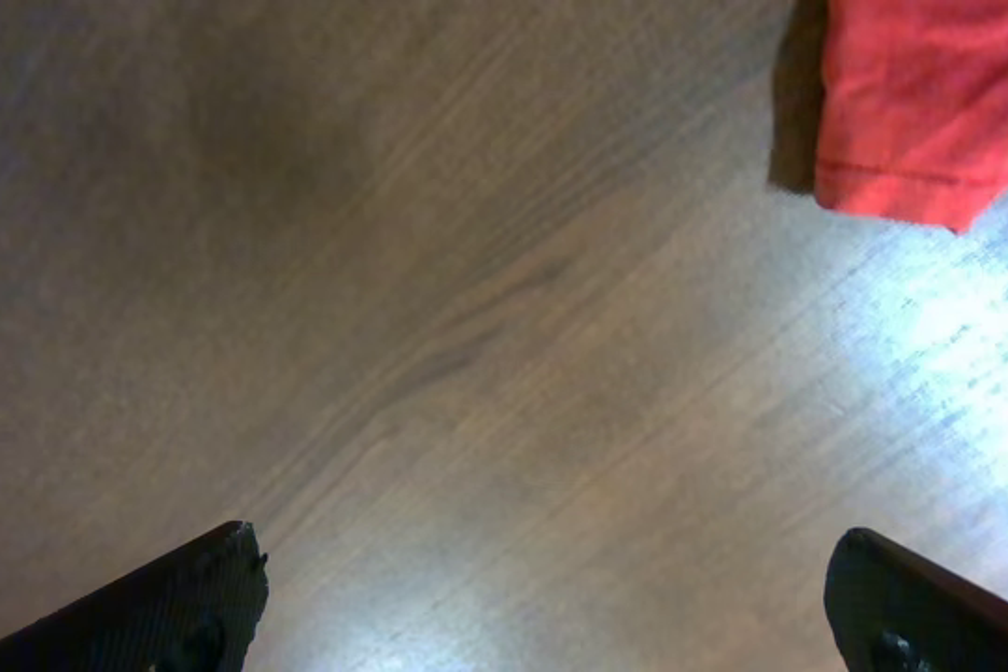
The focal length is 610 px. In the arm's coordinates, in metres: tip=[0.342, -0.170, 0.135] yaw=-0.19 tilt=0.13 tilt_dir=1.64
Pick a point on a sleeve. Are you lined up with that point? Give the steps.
Sleeve: at (947, 71)
Where the gripper would land: (559, 312)
Error right in the picture ~ 0.117 m
Error up in the picture ~ 0.082 m
Picture right, in the arm's axes = (cos(yaw), sin(yaw)) = (cos(-0.19), sin(-0.19)) = (0.982, -0.189)
Picture up, in the arm's axes = (-sin(yaw), cos(yaw)) = (0.189, 0.982)
Move = error right * picture right + error up * picture up = 0.117 * (0.982, -0.189) + 0.082 * (0.189, 0.982) = (0.130, 0.058) m
Target = tip + move = (0.342, -0.170) + (0.130, 0.058) = (0.472, -0.112) m
Length of the move = sqrt(0.130**2 + 0.058**2) = 0.142 m
Lined up (within 0.02 m)? 0.142 >= 0.02, so no
